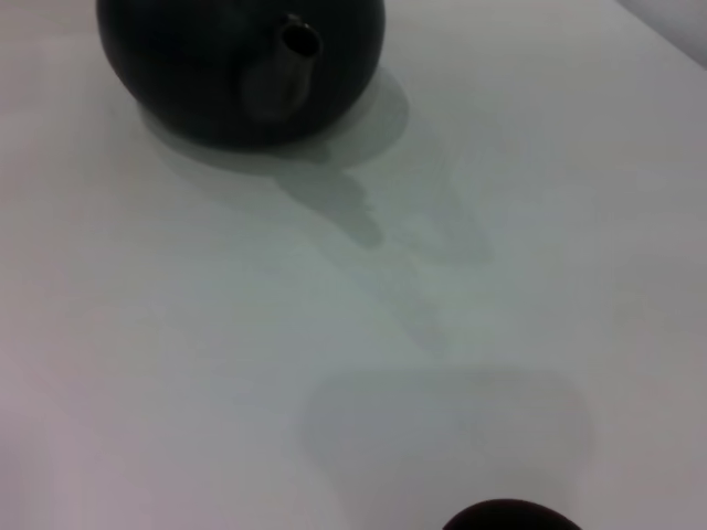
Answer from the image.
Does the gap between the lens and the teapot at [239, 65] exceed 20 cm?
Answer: Yes.
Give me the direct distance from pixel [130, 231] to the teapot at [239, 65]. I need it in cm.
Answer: 8.1
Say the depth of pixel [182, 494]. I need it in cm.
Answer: 20.3
